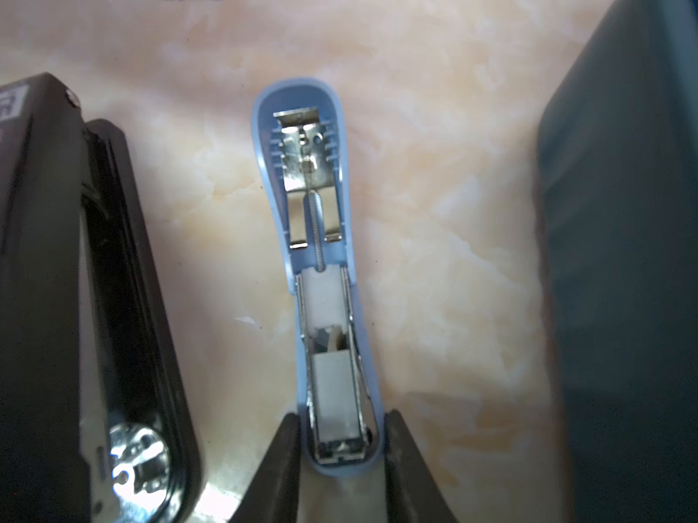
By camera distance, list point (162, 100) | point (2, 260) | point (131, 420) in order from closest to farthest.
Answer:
1. point (2, 260)
2. point (131, 420)
3. point (162, 100)

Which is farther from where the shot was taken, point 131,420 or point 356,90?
point 356,90

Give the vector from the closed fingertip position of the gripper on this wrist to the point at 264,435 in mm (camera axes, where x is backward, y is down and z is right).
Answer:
(-4, 5, -25)

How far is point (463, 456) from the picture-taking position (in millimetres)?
97

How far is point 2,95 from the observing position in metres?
0.093

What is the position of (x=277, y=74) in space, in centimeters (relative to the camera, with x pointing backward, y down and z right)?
(-14.0, -8.4, -3.5)

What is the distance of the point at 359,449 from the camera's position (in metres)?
0.084

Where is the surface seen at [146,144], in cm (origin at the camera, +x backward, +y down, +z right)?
(-13.0, -5.0, -9.2)

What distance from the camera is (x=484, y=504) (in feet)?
0.305

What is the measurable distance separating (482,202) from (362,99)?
0.069 metres

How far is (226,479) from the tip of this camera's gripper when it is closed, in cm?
4.0

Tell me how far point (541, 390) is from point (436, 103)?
0.116m

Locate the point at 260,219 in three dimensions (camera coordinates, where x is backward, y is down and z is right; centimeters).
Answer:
(-11.9, -1.6, -3.7)

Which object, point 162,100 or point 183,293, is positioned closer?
point 183,293

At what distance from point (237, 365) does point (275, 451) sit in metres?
0.040

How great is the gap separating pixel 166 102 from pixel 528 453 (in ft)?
0.649

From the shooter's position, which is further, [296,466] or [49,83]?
[49,83]

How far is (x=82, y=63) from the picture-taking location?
0.144 metres

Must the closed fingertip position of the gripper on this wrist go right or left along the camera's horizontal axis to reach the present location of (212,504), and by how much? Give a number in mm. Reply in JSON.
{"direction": "left", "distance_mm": 40}

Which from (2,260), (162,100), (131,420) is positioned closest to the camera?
(2,260)

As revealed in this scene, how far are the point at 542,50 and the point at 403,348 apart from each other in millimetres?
149

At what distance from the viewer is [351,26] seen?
0.149m

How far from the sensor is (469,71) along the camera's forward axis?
0.460 ft

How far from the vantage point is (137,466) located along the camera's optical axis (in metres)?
0.090

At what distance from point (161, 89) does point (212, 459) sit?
153mm

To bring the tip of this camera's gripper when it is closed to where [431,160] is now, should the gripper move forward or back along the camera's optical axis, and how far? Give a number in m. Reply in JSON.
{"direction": "forward", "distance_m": 0.033}

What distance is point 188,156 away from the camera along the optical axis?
0.128m
